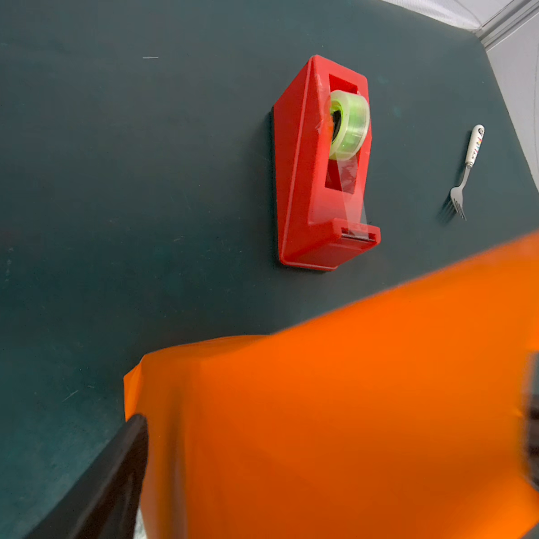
Q1. Quick one: is the red tape dispenser at pixel column 306, row 187 under 0.04 meters wide? True or false?
A1. false

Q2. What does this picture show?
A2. A red tape dispenser and a small fork lie on a dark green surface, with a large bright orange sheet-like item in the foreground.

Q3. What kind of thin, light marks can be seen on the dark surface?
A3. Scratches

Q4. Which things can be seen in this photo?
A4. Tape dispenser, fork, orange sheet-like item

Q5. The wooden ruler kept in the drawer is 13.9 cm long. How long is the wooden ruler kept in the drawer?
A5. The wooden ruler is 13.9 cm long.

